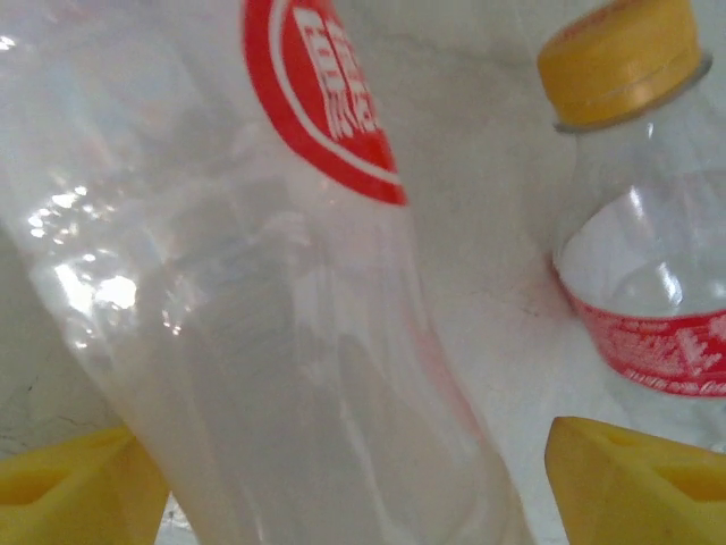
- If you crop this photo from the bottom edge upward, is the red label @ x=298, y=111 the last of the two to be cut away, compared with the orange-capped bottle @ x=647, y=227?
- yes
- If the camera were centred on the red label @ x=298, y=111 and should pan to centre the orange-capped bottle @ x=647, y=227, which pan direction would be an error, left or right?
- left
